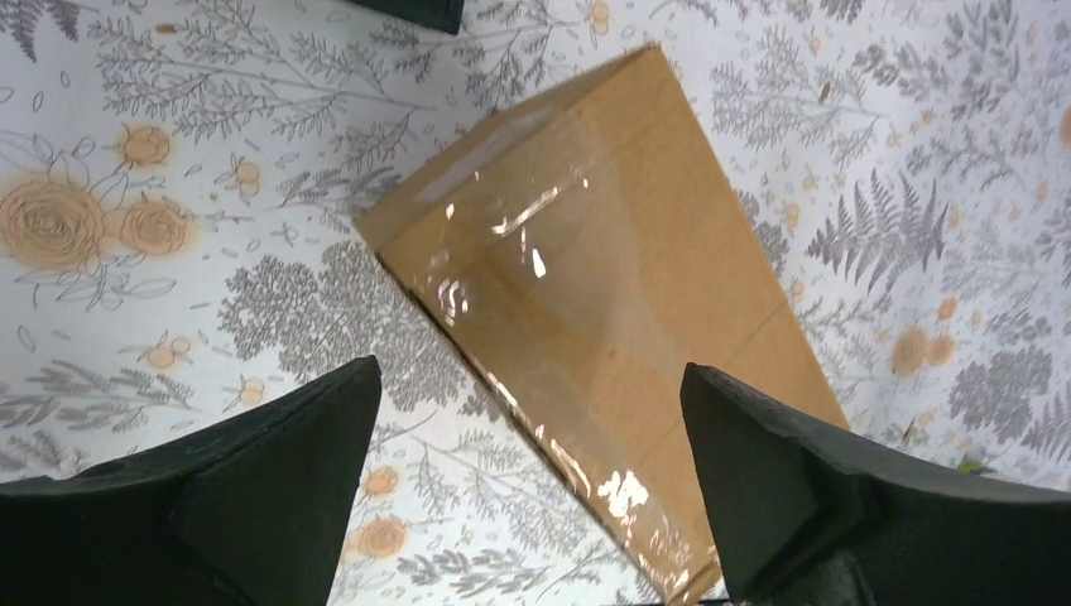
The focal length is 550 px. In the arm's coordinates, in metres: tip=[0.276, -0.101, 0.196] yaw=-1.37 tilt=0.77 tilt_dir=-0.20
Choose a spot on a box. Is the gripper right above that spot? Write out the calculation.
Box: at (563, 239)
Spot straight below the gripper: (501, 353)
Error right in the picture ≈ 0.020 m
Error up in the picture ≈ 0.036 m
Picture right, in the arm's axes = (cos(yaw), sin(yaw)) = (cos(-1.37), sin(-1.37)) = (0.199, -0.980)
Picture up, in the arm's axes = (-sin(yaw), cos(yaw)) = (0.980, 0.199)
Move = error right × picture right + error up × picture up = 0.020 × (0.199, -0.980) + 0.036 × (0.980, 0.199) = (0.039, -0.012) m
Target = tip + move = (0.276, -0.101) + (0.039, -0.012) = (0.315, -0.113) m
Distance to move = √(0.039² + (-0.012)²) = 0.041 m
Lined up (within 0.02 m)? 0.041 ≥ 0.02, so no
